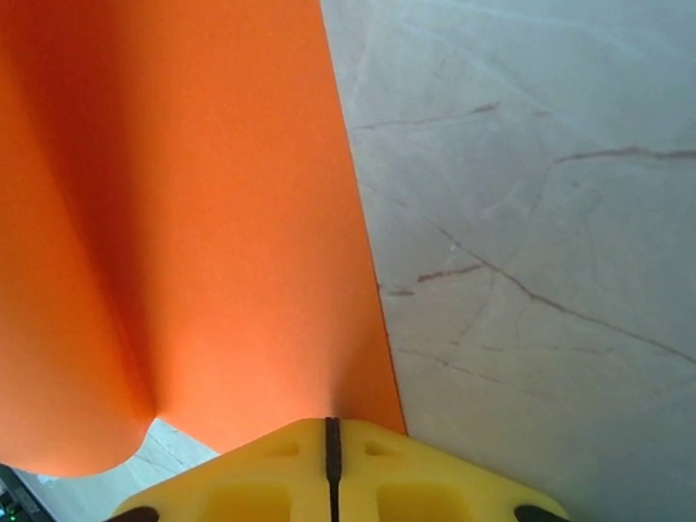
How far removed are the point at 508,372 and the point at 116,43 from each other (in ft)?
0.264

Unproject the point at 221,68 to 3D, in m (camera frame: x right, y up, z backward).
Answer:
(-0.018, 0.027, -0.075)

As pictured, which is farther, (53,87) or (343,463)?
(53,87)

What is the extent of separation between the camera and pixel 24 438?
12.3 centimetres

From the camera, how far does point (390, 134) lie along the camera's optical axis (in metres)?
0.063

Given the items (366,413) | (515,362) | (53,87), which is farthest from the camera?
(53,87)

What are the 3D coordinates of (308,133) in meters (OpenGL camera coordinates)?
(-0.005, 0.017, -0.070)

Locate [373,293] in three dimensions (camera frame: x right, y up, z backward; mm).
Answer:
(3, -4, -75)

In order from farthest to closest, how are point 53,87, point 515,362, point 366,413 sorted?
1. point 53,87
2. point 366,413
3. point 515,362

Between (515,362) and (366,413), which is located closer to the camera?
(515,362)

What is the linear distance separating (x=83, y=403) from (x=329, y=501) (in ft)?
0.280

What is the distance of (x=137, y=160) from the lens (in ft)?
0.327

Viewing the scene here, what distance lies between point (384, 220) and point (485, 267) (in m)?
0.014

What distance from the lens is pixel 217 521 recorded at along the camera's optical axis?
6.9cm

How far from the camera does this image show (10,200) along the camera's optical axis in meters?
0.100

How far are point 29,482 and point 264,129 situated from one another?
46.1 centimetres

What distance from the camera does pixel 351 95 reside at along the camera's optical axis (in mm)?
64

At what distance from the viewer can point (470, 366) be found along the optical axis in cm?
6.9

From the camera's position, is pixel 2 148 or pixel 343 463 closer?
pixel 343 463

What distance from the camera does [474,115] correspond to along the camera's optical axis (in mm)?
55

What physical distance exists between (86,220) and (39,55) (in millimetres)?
36

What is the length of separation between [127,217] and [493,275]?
8.0cm

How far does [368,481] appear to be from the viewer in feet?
0.228
